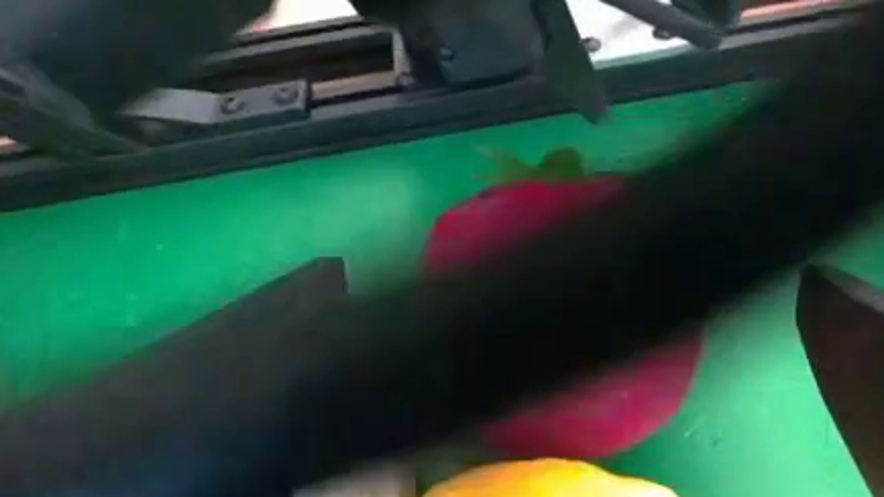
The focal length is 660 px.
(1) Compute the lateral displacement of the red fruit @ (x=597, y=418) from the center of the fingertips.
Solution: Right 0.7 centimetres.
(2) In the wrist camera's image, what's the vertical gap between the red fruit @ (x=597, y=418) and the gripper's pointing direction?
Solution: Down 4.1 centimetres.
